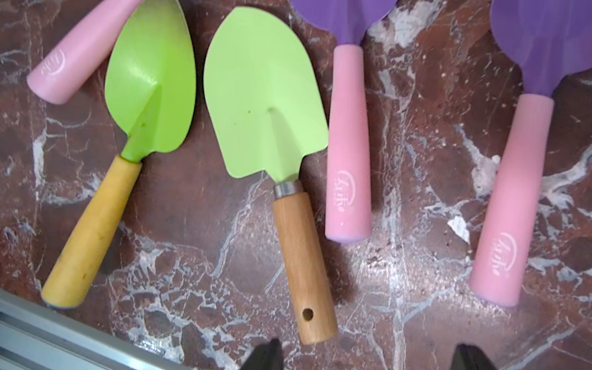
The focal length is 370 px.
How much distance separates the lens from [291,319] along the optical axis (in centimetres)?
26.7

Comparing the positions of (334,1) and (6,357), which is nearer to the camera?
(334,1)

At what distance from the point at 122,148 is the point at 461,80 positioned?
0.241m

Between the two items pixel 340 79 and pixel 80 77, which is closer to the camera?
pixel 340 79

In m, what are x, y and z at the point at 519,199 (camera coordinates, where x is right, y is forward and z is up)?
(0.113, 0.172, -0.007)

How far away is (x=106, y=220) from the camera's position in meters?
0.285

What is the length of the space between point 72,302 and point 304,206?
0.175 metres

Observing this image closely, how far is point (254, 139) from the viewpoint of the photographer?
0.247 metres

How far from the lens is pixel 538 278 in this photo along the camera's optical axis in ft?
0.648

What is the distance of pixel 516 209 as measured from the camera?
17.3 cm

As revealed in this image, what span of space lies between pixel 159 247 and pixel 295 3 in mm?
190

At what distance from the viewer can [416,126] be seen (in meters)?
0.210

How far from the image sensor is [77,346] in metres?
0.349

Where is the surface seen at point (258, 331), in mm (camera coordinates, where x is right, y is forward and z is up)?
(-23, 279, -93)

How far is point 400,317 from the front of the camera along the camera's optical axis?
0.771ft

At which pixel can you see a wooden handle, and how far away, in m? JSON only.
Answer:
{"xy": [305, 267], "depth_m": 0.223}

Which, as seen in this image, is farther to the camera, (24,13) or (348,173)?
(24,13)

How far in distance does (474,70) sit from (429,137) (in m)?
0.044
